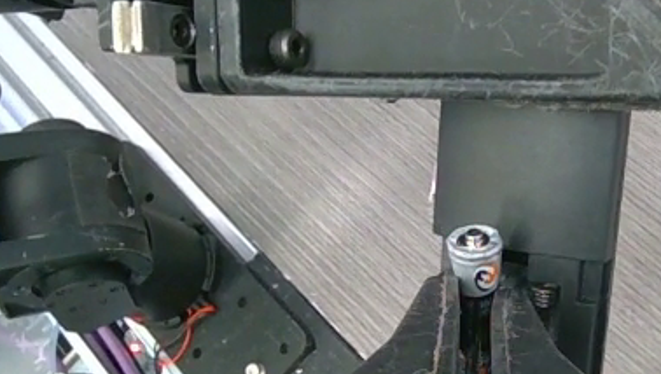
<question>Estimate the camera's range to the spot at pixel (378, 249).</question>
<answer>44.2 centimeters.</answer>
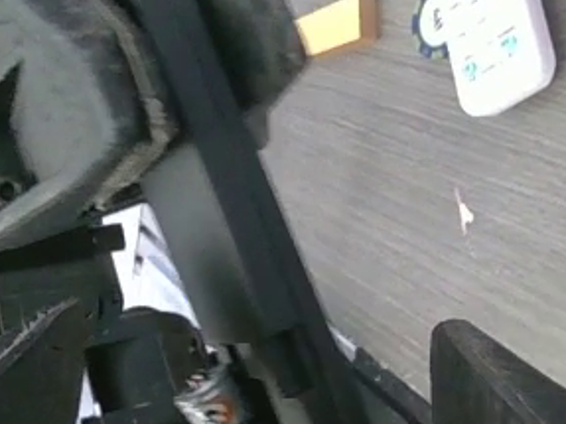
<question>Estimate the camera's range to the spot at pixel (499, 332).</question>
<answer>39.4 centimeters.</answer>
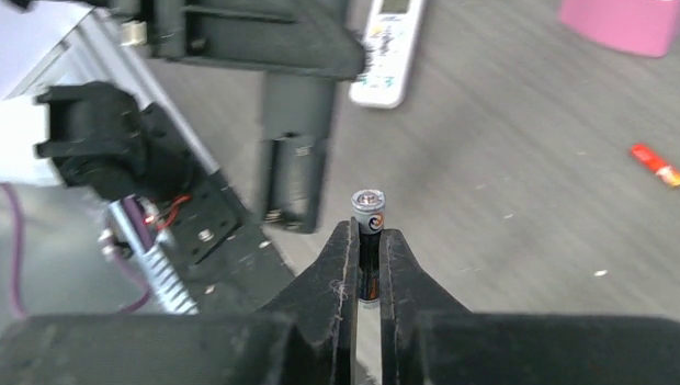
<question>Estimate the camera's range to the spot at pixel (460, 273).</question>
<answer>38.4 centimeters.</answer>
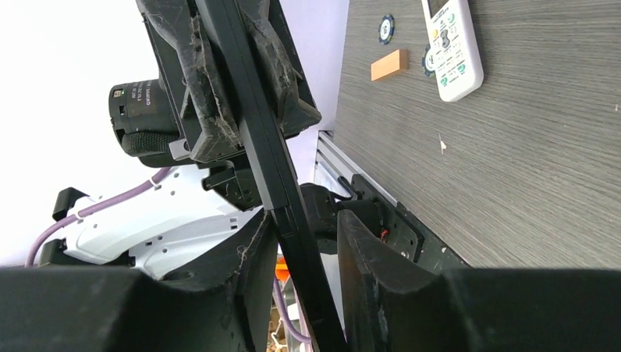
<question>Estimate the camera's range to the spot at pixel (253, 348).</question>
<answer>8.8 centimeters.</answer>
